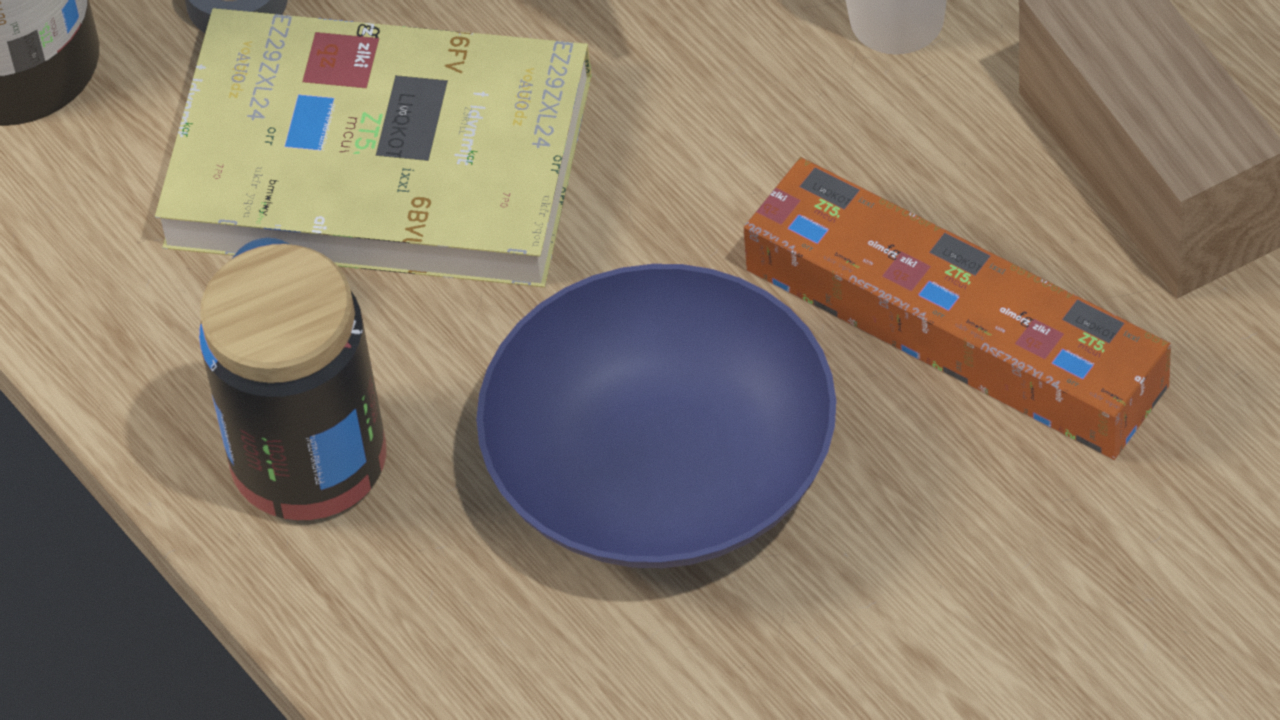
Question: What distance separates the box at [958, 307] from the jar at [292, 382]? In feet, please. Roughly is fine.
Answer: Close to 1ft.

Question: Depth to the box at [958, 307], please. In feet, please. Roughly is fine.
Answer: Estimated at 8ft.

Question: Range to the book at [377, 145]? In feet, please. Roughly is fine.
Answer: Its depth is about 8ft.

Question: What's the range from the camera to the spot at pixel [388, 707]? In feet, please. Roughly is fine.
Answer: Roughly 7ft.

Question: How far off is the spot at pixel [250, 448] from whoever took this picture? In feet, please. Roughly is fine.
Answer: I'd estimate 7ft.

Question: Tell me the distance from the viewpoint to the spot at pixel [816, 235]. In feet, please. Roughly is fine.
Answer: It's roughly 8ft from the lens.

Question: What is the distance between the camera and the bowl at [656, 415]? In feet, please. Roughly is fine.
Answer: Approximately 8ft.

Question: What's the z-distance of the jar at [292, 382] from the camera? In feet, please. Roughly is fine.
Answer: Somewhere near 7ft.

